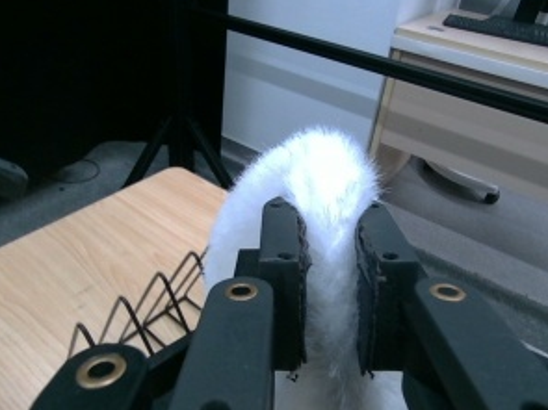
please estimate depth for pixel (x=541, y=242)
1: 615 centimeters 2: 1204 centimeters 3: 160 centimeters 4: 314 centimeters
3

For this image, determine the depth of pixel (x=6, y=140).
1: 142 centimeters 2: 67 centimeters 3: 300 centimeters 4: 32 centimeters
1

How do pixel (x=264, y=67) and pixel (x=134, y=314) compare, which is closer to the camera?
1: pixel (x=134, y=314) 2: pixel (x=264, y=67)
1

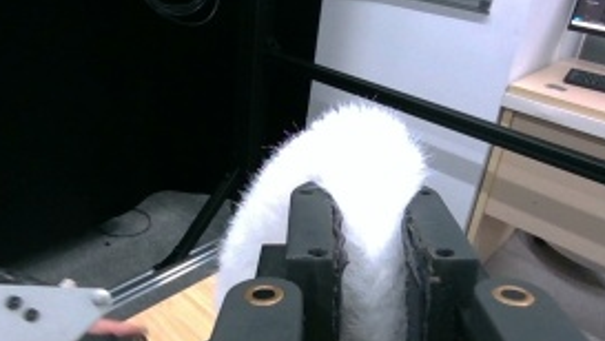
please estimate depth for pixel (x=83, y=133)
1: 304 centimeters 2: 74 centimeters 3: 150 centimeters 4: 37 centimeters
3

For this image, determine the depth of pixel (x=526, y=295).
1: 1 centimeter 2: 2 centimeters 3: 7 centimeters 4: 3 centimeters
3

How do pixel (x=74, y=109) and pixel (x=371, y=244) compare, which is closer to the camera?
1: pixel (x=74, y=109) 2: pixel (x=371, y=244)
2

